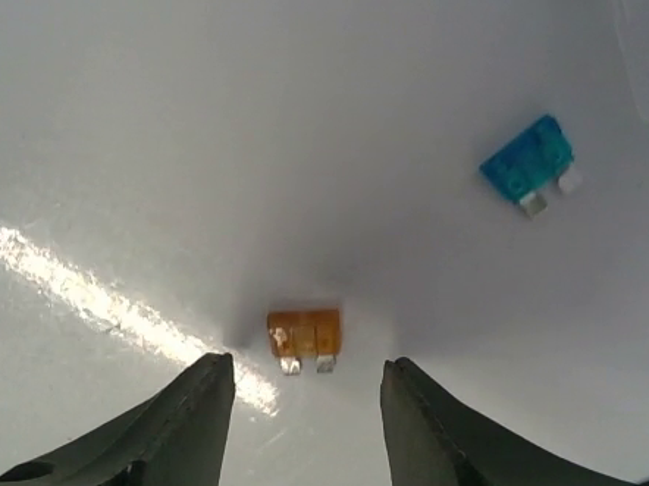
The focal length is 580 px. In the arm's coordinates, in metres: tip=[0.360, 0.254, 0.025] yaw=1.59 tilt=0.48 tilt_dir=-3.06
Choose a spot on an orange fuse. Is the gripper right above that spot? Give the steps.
Orange fuse: pixel (301, 334)
Going straight down, the gripper lands at: (296, 359)
Error right in the image ~ 0.001 m
Error up in the image ~ 0.007 m
Image right, in the arm's axes = (cos(yaw), sin(yaw)) = (cos(1.59), sin(1.59)) = (-0.019, 1.000)
Image up, in the arm's axes = (-sin(yaw), cos(yaw)) = (-1.000, -0.019)
Move = error right * image right + error up * image up = 0.001 * (-0.019, 1.000) + 0.007 * (-1.000, -0.019) = (-0.007, 0.001) m
Goal = tip + move = (0.360, 0.254) + (-0.007, 0.001) = (0.353, 0.255) m
Distance to move = sqrt((-0.007)**2 + 0.001**2) = 0.007 m
Lined up (within 0.02 m)? 0.007 < 0.02, so yes
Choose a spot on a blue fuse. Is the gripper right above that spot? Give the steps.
Blue fuse: pixel (536, 157)
Going straight down, the gripper lands at: (296, 359)
Error right in the image ~ 0.055 m
Error up in the image ~ 0.053 m
Image right, in the arm's axes = (cos(yaw), sin(yaw)) = (cos(1.59), sin(1.59)) = (-0.019, 1.000)
Image up, in the arm's axes = (-sin(yaw), cos(yaw)) = (-1.000, -0.019)
Move = error right * image right + error up * image up = 0.055 * (-0.019, 1.000) + 0.053 * (-1.000, -0.019) = (-0.054, 0.054) m
Goal = tip + move = (0.360, 0.254) + (-0.054, 0.054) = (0.306, 0.308) m
Distance to move = sqrt((-0.054)**2 + 0.054**2) = 0.076 m
Lined up (within 0.02 m)? 0.076 >= 0.02, so no
